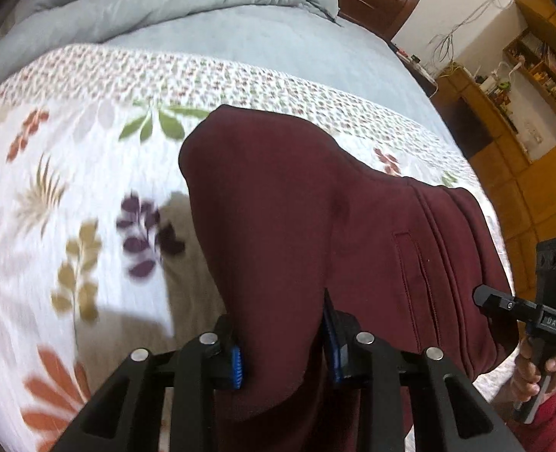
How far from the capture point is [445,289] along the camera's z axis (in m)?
0.150

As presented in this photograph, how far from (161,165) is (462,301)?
0.327 m

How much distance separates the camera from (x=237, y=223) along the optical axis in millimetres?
103

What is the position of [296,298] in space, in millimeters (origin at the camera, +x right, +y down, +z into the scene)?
(8, 31, 97)

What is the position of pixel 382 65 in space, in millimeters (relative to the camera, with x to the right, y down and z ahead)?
(427, -674, 735)

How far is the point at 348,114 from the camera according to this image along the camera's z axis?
1.386ft

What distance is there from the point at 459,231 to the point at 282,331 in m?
0.186

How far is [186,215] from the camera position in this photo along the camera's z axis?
0.221 metres

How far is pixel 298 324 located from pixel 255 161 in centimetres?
7.9

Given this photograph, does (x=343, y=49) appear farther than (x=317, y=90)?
Yes

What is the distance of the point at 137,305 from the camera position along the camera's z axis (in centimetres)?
16.5

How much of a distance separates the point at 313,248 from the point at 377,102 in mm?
562

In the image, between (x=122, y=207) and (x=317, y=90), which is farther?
(x=317, y=90)

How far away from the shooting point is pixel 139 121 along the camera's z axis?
24.7 centimetres

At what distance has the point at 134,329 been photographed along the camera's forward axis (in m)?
0.154

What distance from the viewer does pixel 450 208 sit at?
181 millimetres

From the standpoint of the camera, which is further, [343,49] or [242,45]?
[343,49]
